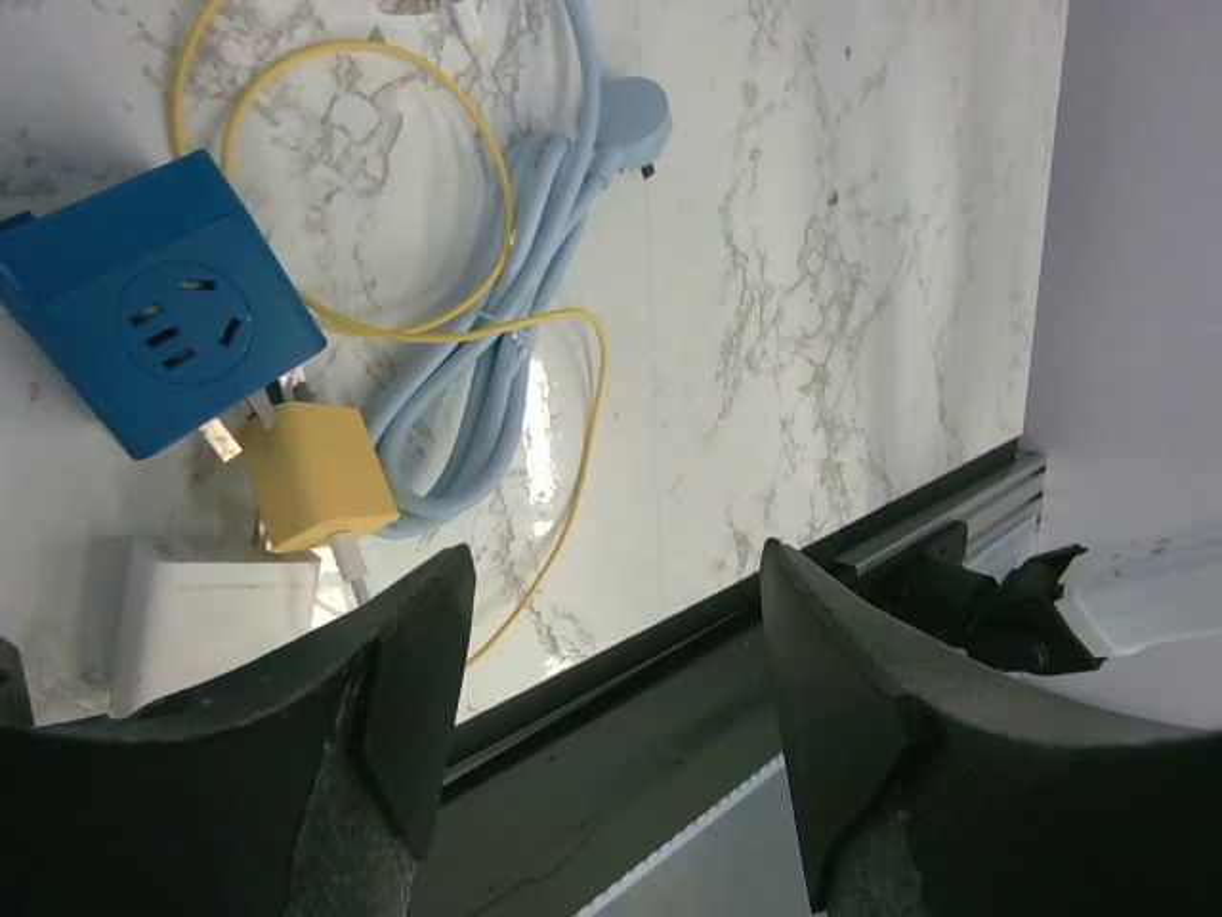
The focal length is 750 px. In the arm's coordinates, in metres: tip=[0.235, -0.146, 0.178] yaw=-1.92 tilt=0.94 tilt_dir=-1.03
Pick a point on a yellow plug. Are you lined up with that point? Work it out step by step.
Yellow plug: at (323, 474)
Where the gripper would land if it went straight down: (352, 459)
Gap right in the image ≈ -0.011 m
Gap up in the image ≈ -0.003 m
Image right, in the arm's axes = (cos(yaw), sin(yaw)) = (cos(-1.92), sin(-1.92)) = (-0.342, -0.940)
Image up, in the arm's axes = (-sin(yaw), cos(yaw)) = (0.940, -0.342)
Move = gap right * image right + gap up * image up = -0.011 * (-0.342, -0.940) + (-0.003) * (0.940, -0.342) = (0.001, 0.011) m
New position = tip + move = (0.235, -0.146) + (0.001, 0.011) = (0.236, -0.135) m
Length of the move = sqrt(0.001^2 + 0.011^2) = 0.011 m
Lined up (within 0.02 m)? 0.011 < 0.02, so yes
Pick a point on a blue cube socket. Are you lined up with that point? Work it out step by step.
Blue cube socket: at (165, 295)
Where the gripper would land if it went straight down: (352, 459)
Gap right in the image ≈ -0.053 m
Gap up in the image ≈ 0.053 m
Image right, in the arm's axes = (cos(yaw), sin(yaw)) = (cos(-1.92), sin(-1.92)) = (-0.342, -0.940)
Image up, in the arm's axes = (-sin(yaw), cos(yaw)) = (0.940, -0.342)
Move = gap right * image right + gap up * image up = -0.053 * (-0.342, -0.940) + 0.053 * (0.940, -0.342) = (0.068, 0.032) m
New position = tip + move = (0.235, -0.146) + (0.068, 0.032) = (0.303, -0.114) m
Length of the move = sqrt(0.068^2 + 0.032^2) = 0.075 m
Lined up (within 0.02 m)? 0.075 >= 0.02, so no
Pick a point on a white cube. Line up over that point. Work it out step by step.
White cube: at (201, 612)
Where the gripper would land if it went straight down: (352, 459)
Gap right in the image ≈ -0.048 m
Gap up in the image ≈ -0.043 m
Image right, in the arm's axes = (cos(yaw), sin(yaw)) = (cos(-1.92), sin(-1.92)) = (-0.342, -0.940)
Image up, in the arm's axes = (-sin(yaw), cos(yaw)) = (0.940, -0.342)
Move = gap right * image right + gap up * image up = -0.048 * (-0.342, -0.940) + (-0.043) * (0.940, -0.342) = (-0.024, 0.060) m
New position = tip + move = (0.235, -0.146) + (-0.024, 0.060) = (0.211, -0.086) m
Length of the move = sqrt((-0.024)^2 + 0.060^2) = 0.065 m
Lined up before the move (within 0.02 m)? 0.065 >= 0.02, so no
